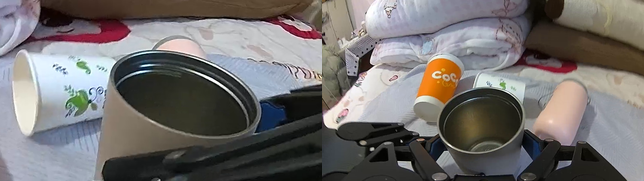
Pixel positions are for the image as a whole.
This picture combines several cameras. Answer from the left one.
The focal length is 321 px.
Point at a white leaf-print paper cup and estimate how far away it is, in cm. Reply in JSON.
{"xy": [58, 93], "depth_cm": 22.3}
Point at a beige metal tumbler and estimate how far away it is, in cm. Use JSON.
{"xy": [141, 133], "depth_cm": 12.8}
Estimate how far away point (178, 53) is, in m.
0.173
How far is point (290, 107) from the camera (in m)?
0.170
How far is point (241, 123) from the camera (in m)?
0.154
